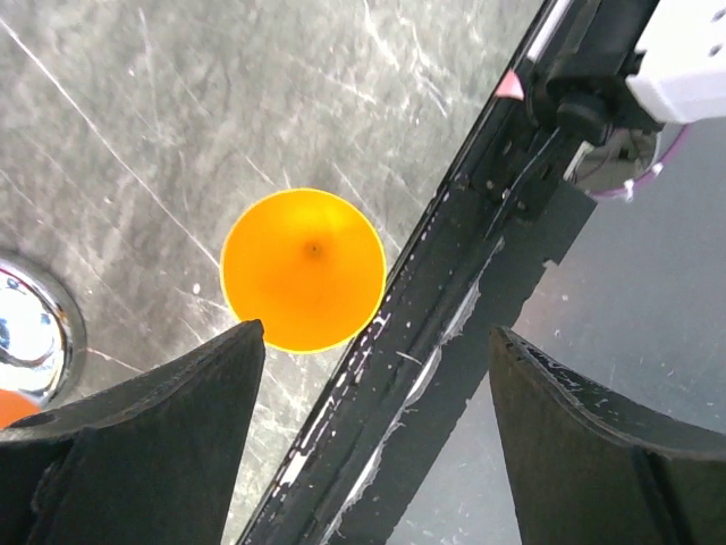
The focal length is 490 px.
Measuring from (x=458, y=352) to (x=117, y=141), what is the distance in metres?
0.329

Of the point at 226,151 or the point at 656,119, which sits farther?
the point at 226,151

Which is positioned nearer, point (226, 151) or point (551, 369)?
point (551, 369)

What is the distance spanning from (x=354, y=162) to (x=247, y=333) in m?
0.294

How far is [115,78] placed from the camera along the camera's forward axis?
0.383 metres

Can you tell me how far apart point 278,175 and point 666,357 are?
0.403 metres

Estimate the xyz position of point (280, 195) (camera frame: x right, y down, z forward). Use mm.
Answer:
(-40, -38, 246)

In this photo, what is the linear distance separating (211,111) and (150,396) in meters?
0.345

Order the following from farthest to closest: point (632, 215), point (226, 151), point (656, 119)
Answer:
point (632, 215) > point (226, 151) > point (656, 119)

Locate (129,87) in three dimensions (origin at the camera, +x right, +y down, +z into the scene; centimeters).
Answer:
(-17.8, -14.1, 38.4)

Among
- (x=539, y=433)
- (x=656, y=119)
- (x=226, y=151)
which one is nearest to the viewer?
(x=539, y=433)

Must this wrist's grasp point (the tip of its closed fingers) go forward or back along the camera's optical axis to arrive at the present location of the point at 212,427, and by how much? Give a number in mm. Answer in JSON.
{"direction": "back", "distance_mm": 38}

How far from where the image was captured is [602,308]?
1.454 feet

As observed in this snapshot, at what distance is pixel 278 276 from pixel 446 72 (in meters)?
0.227

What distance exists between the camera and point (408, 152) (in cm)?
40.9

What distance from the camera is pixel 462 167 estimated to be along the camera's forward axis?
414 millimetres

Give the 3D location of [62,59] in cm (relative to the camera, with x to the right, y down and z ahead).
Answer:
(-22.3, -15.9, 37.8)

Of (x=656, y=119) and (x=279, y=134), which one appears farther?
(x=279, y=134)

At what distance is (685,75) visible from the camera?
232 millimetres

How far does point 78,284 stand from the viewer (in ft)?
1.323

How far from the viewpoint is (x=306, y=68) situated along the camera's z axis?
39.3cm

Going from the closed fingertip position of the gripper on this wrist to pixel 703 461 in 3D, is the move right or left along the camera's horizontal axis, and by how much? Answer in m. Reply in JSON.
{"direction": "right", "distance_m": 0.028}

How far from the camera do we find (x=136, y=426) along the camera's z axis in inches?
3.11

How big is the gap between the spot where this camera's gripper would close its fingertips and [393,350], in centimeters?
28.9

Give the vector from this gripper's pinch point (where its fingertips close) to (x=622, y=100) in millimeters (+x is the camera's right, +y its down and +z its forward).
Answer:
(149, -120, 129)

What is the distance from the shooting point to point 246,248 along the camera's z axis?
267 millimetres

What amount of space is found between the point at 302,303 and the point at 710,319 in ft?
1.343
